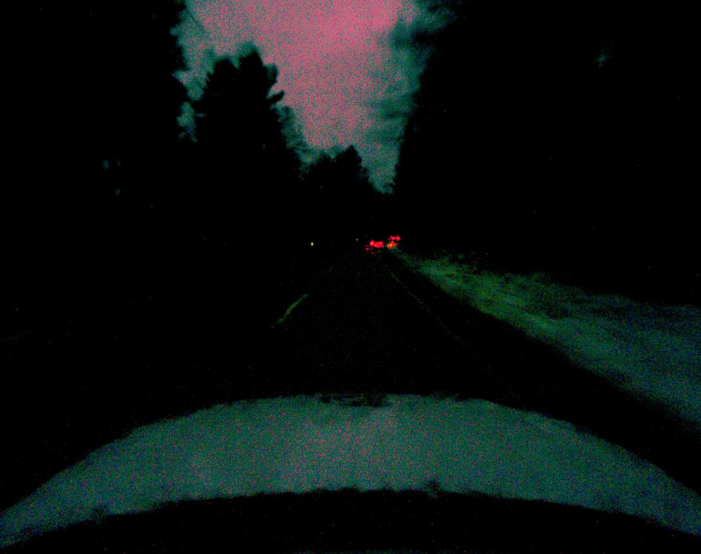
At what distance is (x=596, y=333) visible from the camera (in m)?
6.60

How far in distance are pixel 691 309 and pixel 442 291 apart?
5.55 metres

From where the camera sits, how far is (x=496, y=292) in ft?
38.5

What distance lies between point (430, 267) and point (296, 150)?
42.9 m

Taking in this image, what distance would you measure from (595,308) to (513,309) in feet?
5.25

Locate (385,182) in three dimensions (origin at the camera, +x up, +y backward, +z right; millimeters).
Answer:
(11988, -53124, 5043)

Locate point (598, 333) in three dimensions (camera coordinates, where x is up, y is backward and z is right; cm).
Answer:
(-87, -681, 398)

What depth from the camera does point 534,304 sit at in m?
9.49

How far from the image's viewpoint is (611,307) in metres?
8.14

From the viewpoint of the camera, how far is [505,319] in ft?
24.2

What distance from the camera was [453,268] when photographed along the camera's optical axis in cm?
1934

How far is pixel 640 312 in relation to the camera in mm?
7491

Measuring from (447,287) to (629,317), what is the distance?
5.06 metres

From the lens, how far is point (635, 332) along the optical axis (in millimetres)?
6540

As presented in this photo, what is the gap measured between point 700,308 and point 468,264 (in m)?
12.4

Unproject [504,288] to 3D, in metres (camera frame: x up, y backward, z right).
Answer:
(-0.28, -12.40, 4.59)

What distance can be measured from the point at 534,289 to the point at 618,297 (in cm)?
265

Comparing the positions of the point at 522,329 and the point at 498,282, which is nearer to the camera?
the point at 522,329

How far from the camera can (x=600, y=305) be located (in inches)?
336
